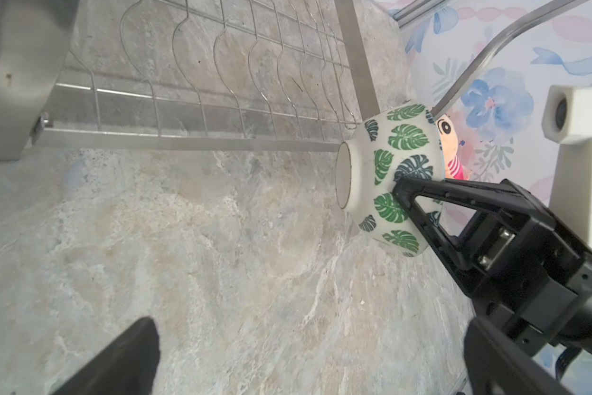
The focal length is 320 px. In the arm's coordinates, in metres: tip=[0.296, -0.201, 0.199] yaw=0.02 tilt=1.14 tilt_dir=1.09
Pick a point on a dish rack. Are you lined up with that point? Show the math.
Dish rack: at (140, 55)
Going straight down, the gripper lands at: (105, 328)
Offset right in the image ~ -0.024 m (measured in the arm's xy plane; from this camera angle, the point appears right of the landing spot)
Offset up in the image ~ 0.199 m
Image right, in the arm's axes = (cos(yaw), sin(yaw)) = (cos(0.02), sin(0.02)) = (1.000, 0.020)
Image up, in the arm's axes = (-sin(yaw), cos(yaw)) = (-0.020, 1.000)
Move = offset right * image right + offset up * image up = -0.024 * (1.000, 0.020) + 0.199 * (-0.020, 1.000) = (-0.028, 0.199) m
New position = tip + move = (0.296, -0.201) + (-0.028, 0.199) = (0.268, -0.002) m
Length of the move = sqrt((-0.028)**2 + 0.199**2) = 0.201 m
Lined up (within 0.02 m)? 0.201 >= 0.02, so no
